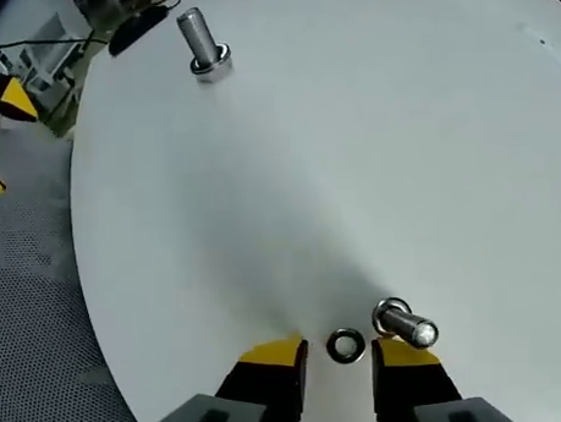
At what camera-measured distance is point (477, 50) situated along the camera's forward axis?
156 mm

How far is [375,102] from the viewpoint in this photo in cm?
15.5

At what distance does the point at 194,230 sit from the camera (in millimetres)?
154

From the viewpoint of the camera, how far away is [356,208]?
136mm

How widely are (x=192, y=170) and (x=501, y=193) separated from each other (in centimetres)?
20.4

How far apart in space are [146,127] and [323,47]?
166mm

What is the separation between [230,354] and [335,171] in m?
0.12

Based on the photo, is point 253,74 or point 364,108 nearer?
point 364,108

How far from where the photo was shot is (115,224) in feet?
0.57

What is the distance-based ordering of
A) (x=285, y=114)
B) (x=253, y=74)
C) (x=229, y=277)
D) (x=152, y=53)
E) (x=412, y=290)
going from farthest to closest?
(x=152, y=53) > (x=253, y=74) > (x=285, y=114) > (x=229, y=277) > (x=412, y=290)

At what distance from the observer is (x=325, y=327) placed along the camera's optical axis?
120mm

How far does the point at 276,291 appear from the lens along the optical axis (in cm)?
13.1

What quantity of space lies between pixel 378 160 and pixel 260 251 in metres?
0.09

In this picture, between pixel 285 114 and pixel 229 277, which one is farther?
pixel 285 114

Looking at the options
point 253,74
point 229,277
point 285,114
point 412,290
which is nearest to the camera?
point 412,290

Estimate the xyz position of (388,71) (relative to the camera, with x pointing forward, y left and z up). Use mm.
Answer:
(163, -76, 108)

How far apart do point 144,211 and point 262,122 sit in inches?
4.08

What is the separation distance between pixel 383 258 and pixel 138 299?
15.8 cm

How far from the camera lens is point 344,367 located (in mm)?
111

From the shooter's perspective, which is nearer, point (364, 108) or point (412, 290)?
point (412, 290)

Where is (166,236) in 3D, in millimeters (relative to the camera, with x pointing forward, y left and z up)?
(158, 76, -15)

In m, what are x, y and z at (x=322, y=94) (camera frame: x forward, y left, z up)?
(0.166, -0.026, 0.082)

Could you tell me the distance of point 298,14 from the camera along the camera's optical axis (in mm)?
213
